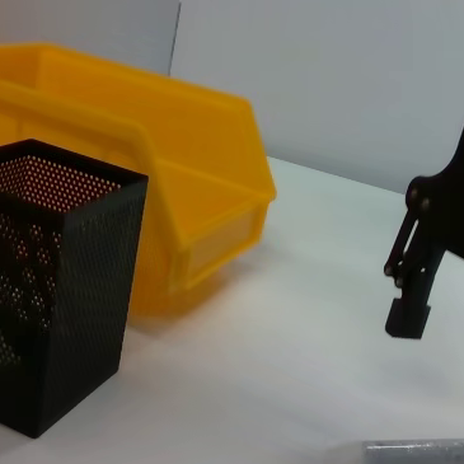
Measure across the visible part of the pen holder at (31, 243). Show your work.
True span ≈ 13.5 cm
Edge pixels: (0, 422), (42, 143)
Span in pixels = √((42 - 0)² + (422 - 143)²) = 282 px
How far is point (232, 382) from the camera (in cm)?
42.1
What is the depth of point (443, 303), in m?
0.572
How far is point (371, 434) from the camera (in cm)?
39.8
